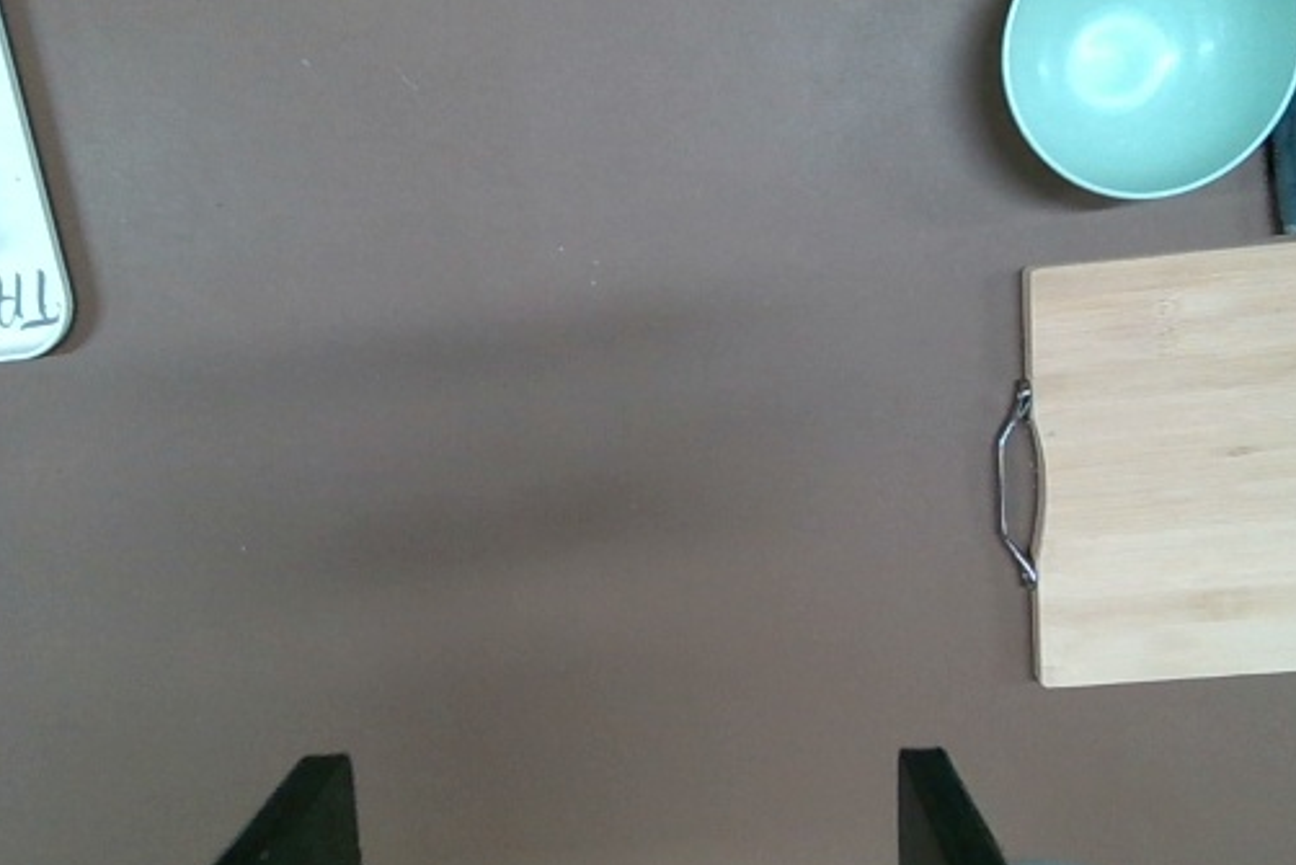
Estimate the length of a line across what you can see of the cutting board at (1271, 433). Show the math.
Physical size ~ 23.4 cm
Edge pixels: (1259, 247), (1287, 669)
Apparent size = sqrt((1287 - 1259)**2 + (669 - 247)**2) = 423 px
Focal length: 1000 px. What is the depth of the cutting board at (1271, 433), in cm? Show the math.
Depth = focal length * physical size / apparent size = 1000 * 23.4 / 423 = 55.3 cm
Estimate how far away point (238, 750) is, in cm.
61.2
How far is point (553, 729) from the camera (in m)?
0.595
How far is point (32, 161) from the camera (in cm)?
53.7
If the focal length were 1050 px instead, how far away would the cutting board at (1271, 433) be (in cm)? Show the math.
Depth = focal length * physical size / apparent size = 1050 * 23.4 / 423 = 58.1 cm
